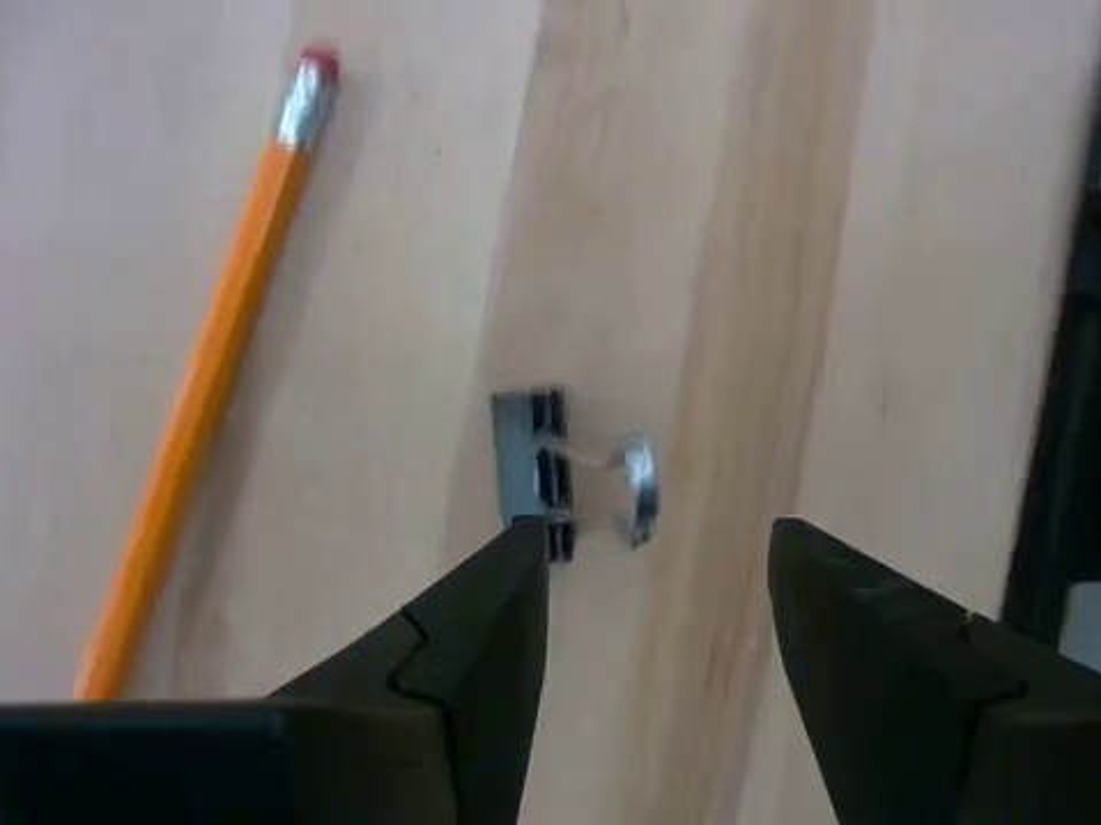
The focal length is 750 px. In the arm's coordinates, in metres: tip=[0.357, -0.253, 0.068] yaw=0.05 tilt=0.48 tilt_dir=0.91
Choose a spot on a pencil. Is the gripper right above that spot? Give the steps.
Pencil: pixel (274, 198)
Spot straight below the gripper: (570, 515)
Gap right in the picture ≈ -0.057 m
Gap up in the picture ≈ 0.060 m
Picture right, in the arm's axes = (cos(yaw), sin(yaw)) = (cos(0.05), sin(0.05)) = (0.999, 0.050)
Picture up, in the arm's axes = (-sin(yaw), cos(yaw)) = (-0.050, 0.999)
Move = gap right × picture right + gap up × picture up = -0.057 × (0.999, 0.050) + 0.060 × (-0.050, 0.999) = (-0.060, 0.057) m
Goal = tip + move = (0.357, -0.253) + (-0.060, 0.057) = (0.297, -0.196) m
Distance to move = √((-0.060)² + 0.057²) = 0.083 m
Lined up (within 0.02 m)? 0.083 ≥ 0.02, so no
